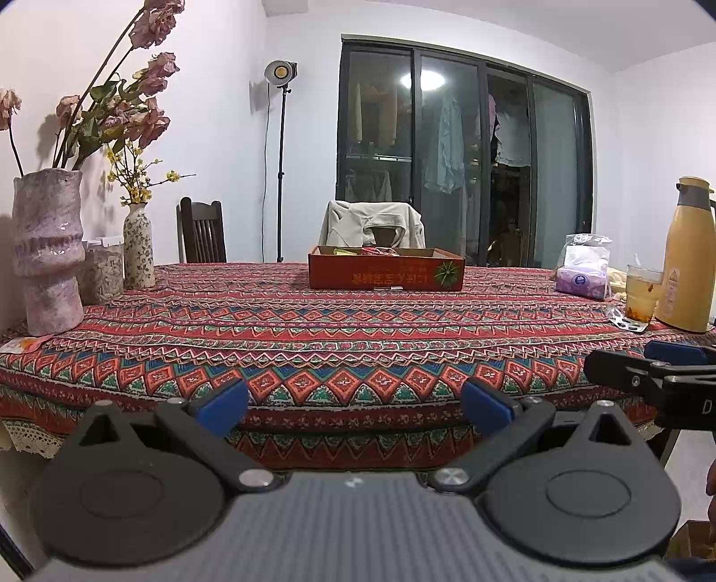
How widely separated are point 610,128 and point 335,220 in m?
2.88

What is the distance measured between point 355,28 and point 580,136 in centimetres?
219.2

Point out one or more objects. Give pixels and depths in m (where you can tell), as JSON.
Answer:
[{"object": "yellow flask", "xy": [687, 255]}, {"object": "table", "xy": [358, 323], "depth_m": 0.468}, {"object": "jacket", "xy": [372, 228], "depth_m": 1.680}, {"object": "tissue pack", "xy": [582, 273], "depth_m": 0.681}]

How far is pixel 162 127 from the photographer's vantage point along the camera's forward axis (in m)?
0.41

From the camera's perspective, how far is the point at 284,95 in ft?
6.33

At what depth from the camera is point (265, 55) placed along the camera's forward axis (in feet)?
6.29

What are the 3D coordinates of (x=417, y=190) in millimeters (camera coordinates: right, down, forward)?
(474, -822, 2422)

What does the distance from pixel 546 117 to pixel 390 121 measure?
4.785 ft

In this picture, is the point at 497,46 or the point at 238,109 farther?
the point at 497,46

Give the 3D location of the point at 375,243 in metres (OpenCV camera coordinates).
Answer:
(0.104, -0.281, 1.697)

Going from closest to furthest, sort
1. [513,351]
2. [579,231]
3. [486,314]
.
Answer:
[513,351], [486,314], [579,231]

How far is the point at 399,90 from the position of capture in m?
2.24

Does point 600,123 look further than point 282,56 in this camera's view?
Yes

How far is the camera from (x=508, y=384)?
0.30m

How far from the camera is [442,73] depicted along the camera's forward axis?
7.256ft

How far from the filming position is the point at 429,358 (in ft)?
1.15

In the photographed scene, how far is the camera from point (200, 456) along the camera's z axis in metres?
0.06

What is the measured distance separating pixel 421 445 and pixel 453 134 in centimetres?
284.9
